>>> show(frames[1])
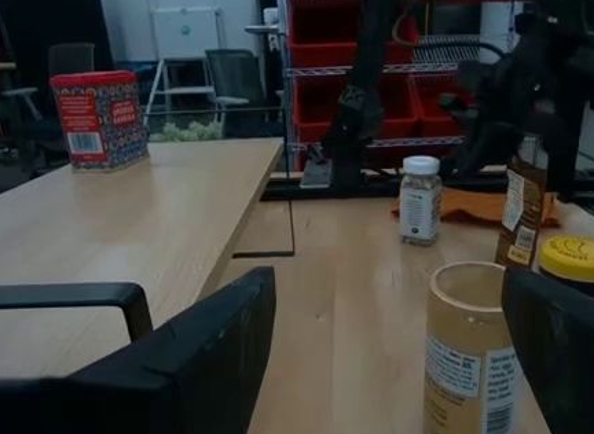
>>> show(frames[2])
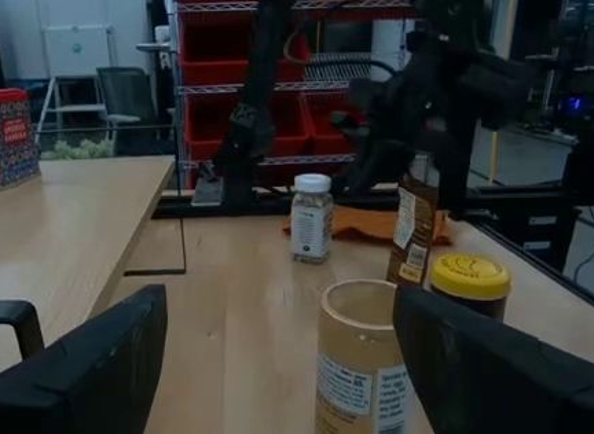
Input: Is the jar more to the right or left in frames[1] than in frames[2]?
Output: right
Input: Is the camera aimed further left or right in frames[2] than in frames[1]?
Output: right
